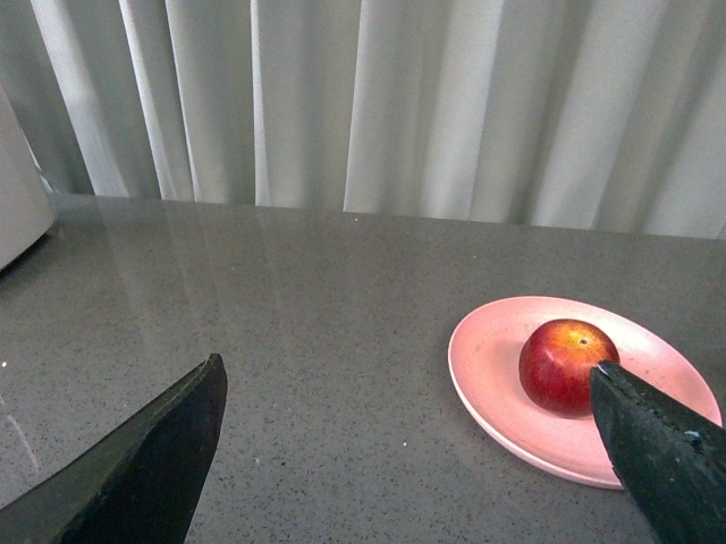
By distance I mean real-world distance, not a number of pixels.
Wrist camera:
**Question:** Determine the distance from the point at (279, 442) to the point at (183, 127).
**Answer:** About 55.9cm.

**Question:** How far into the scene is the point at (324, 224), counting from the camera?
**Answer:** The point at (324, 224) sits about 72.1cm away.

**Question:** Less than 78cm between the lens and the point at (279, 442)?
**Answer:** yes

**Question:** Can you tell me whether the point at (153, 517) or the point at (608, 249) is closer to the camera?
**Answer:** That would be the point at (153, 517).

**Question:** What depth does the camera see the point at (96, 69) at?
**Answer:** That's 68.2cm.

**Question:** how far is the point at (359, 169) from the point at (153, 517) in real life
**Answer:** I get 66.8cm.

